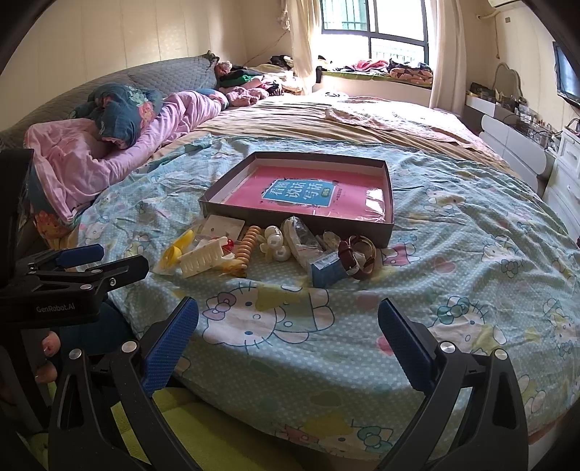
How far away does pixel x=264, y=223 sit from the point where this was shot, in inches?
About 13in.
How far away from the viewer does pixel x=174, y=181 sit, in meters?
About 0.53m.
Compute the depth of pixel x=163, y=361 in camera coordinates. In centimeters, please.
About 7cm.
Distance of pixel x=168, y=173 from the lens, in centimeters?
About 58cm.
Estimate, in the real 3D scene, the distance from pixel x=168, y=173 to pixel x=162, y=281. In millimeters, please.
About 459mm.
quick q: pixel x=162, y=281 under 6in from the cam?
No.
